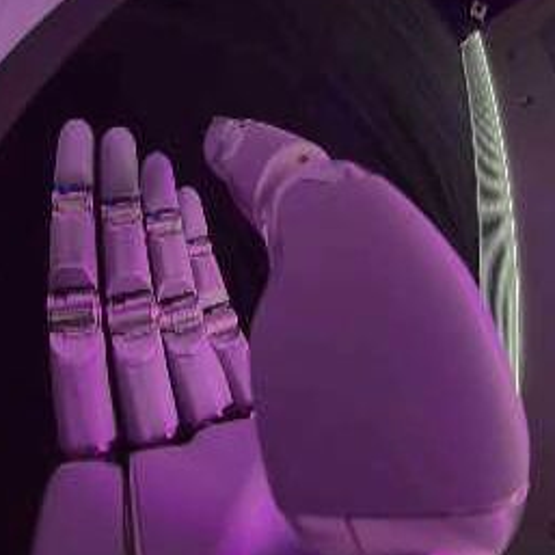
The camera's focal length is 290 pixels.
How far off is point (35, 46) from whoever took this picture in cm? Roughly is fine.
Answer:
The camera is 15 centimetres from point (35, 46).
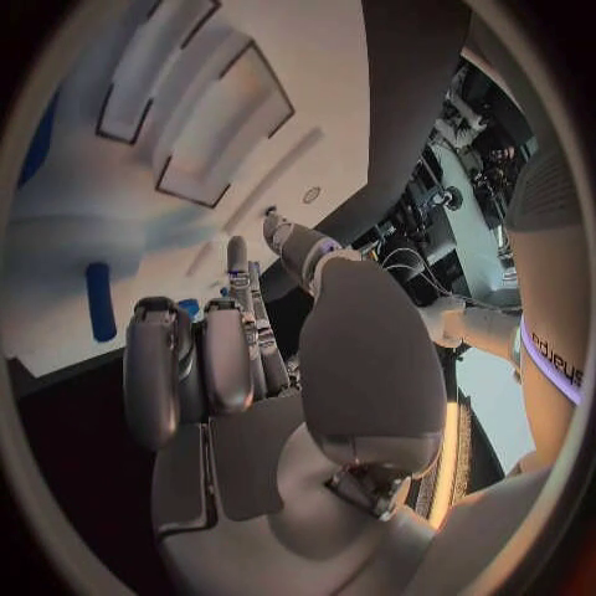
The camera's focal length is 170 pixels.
How far off is point (415, 211) from whoever took this picture in cm? Roughly is fine.
Answer:
The camera is 47 centimetres from point (415, 211).
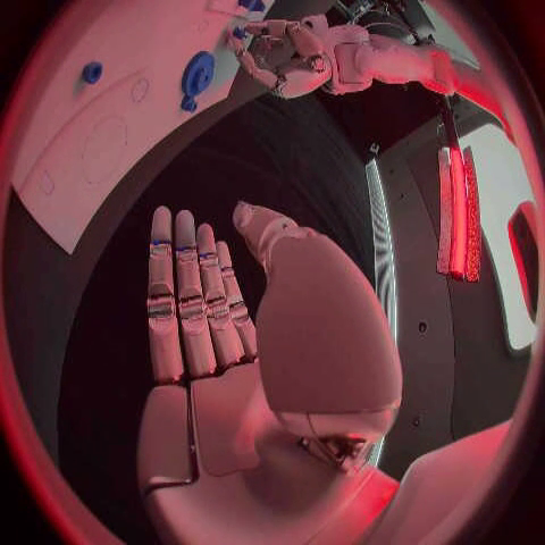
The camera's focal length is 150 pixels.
How far off is point (391, 208) from whoever took this picture in cm? Roughly is fine.
Answer:
The camera is 169 centimetres from point (391, 208).
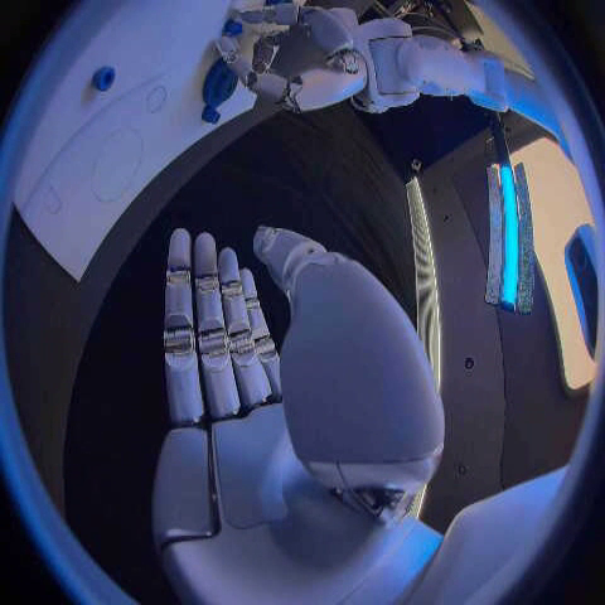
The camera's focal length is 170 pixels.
How far off is point (430, 177) from whoever took this picture in cm? Roughly is fine.
Answer:
The camera is 187 centimetres from point (430, 177).
